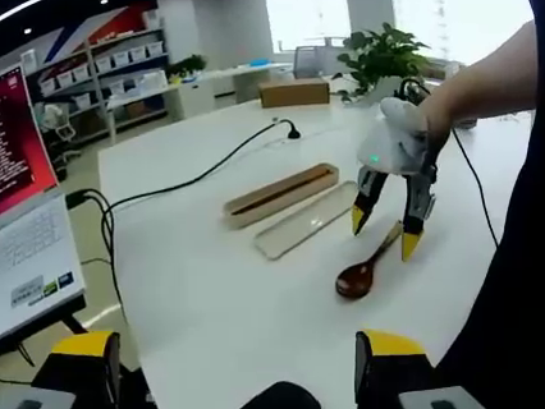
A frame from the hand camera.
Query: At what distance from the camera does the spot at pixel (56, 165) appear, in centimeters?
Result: I'd say 311.5 centimeters.
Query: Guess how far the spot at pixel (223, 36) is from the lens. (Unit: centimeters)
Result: Its depth is about 476.7 centimeters.
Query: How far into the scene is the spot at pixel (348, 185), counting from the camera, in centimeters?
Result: About 50.8 centimeters.
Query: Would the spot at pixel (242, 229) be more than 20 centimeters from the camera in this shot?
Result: Yes
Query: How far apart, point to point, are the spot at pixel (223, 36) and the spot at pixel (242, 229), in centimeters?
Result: ~566.7 centimeters
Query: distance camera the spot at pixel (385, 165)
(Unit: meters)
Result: About 0.246 meters from the camera.
